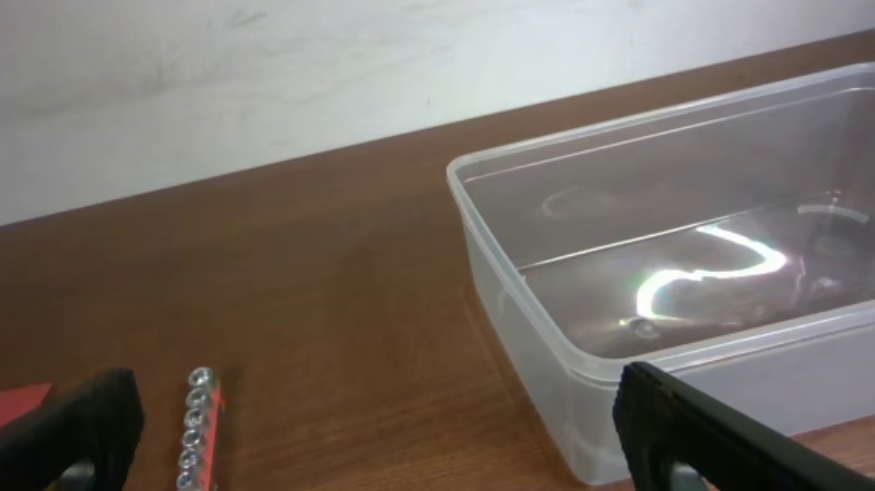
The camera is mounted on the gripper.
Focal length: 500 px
Prompt: my fingertips and the container at (670, 223): how far apart in millimetres?
Response: 353 mm

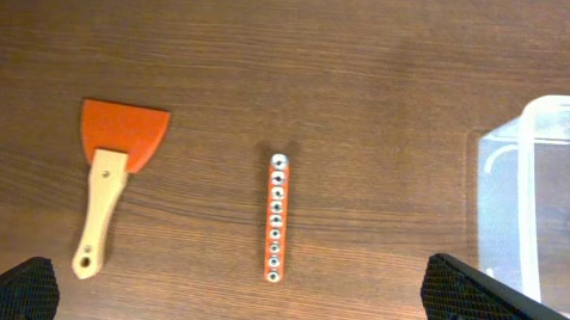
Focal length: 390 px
Prompt: my fingertips and the orange spatula at (123, 128): how far apart in millimetres?
Response: 344 mm

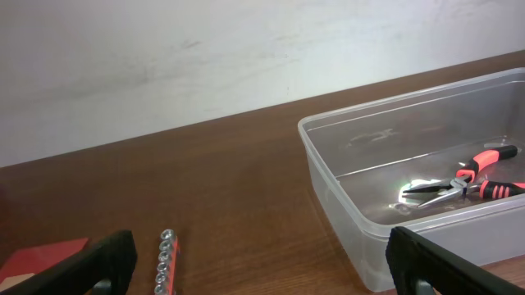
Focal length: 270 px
Prompt: my fingertips and the pliers at (449, 188): how far apart in millimetres?
Response: 311 mm

